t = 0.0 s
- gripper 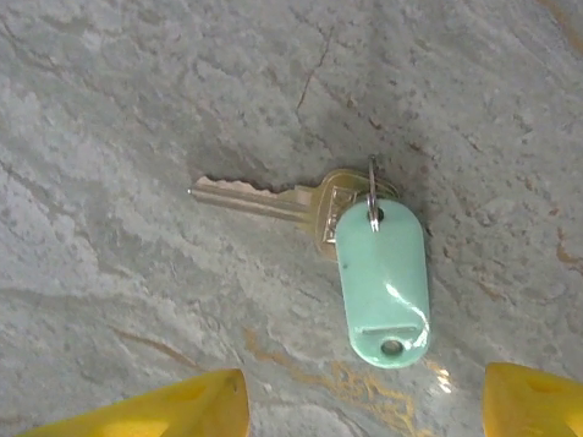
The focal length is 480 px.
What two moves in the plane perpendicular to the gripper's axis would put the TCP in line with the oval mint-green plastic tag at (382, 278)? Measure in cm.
Shift it 0.5 centimetres right and 0.7 centimetres up.
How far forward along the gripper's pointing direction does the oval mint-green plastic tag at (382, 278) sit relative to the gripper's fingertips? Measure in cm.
Looks like 2.9 centimetres.
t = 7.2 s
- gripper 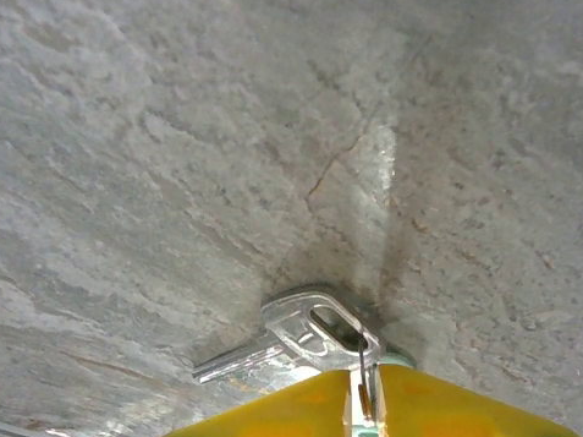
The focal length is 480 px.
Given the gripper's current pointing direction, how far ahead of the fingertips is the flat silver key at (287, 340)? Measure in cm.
About 1.4 centimetres.
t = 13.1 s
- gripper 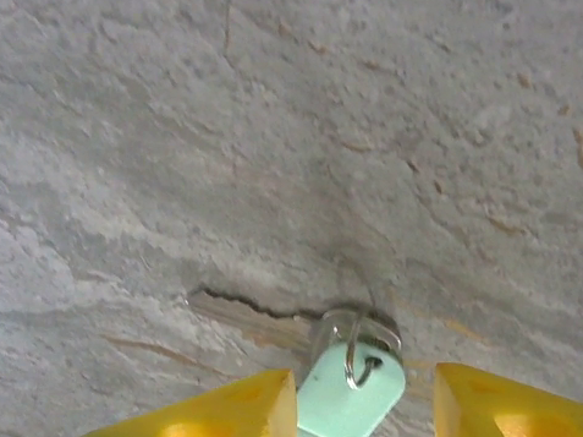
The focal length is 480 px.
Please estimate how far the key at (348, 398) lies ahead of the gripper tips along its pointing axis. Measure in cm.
1.8 centimetres in the pointing direction.
